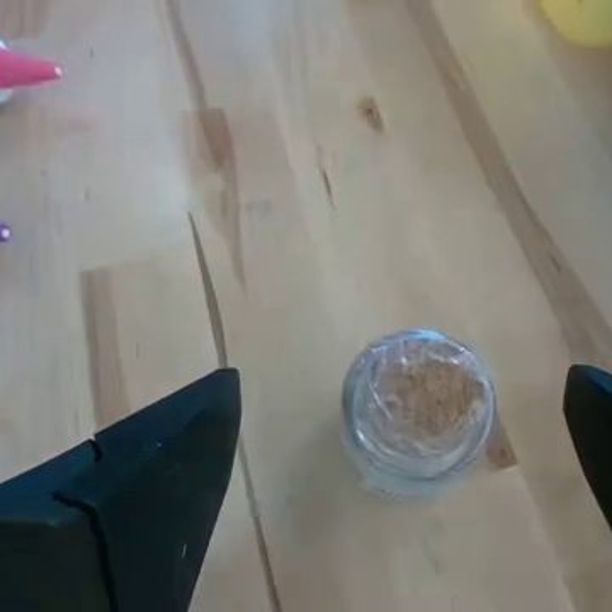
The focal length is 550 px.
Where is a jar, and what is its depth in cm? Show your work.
Position in the image: (419, 393)
Edge pixels: (418, 328), (418, 495)
Size in pixels = 495 - 328 = 167 px
True size ~ 4.2 cm
Distance from the camera = focal length * true size / size in pixels = 550 * 4.2 / 167 = 13.8 cm
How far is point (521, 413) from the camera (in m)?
0.189
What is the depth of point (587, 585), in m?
0.169
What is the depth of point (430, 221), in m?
0.219
